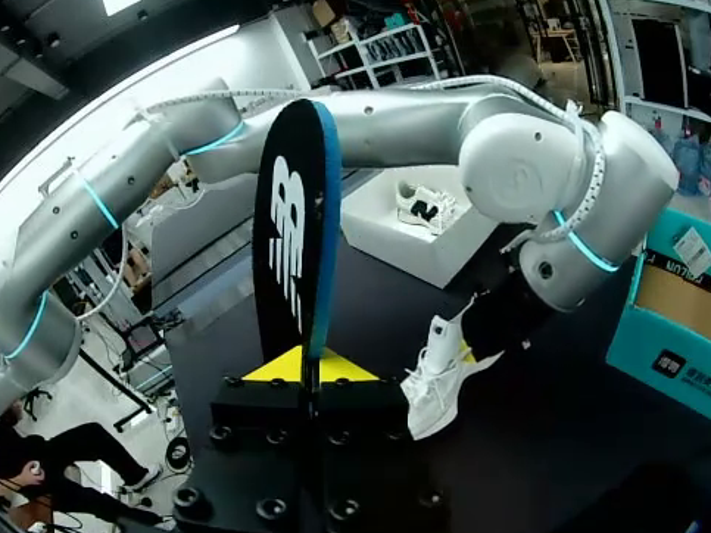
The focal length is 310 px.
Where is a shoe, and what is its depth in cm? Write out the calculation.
Position in the image: (426, 206)
Endpoints: (419, 224), (429, 188)
Apparent size = √((429 − 419)² + (224 − 188)²) = 37 px
Actual size ≈ 10.7 cm
Depth = focal length × actual size / apparent size = 310 × 10.7 / 37 = 89.6 cm
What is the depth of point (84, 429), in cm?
98.9
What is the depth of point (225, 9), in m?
3.85
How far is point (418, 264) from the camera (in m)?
0.68
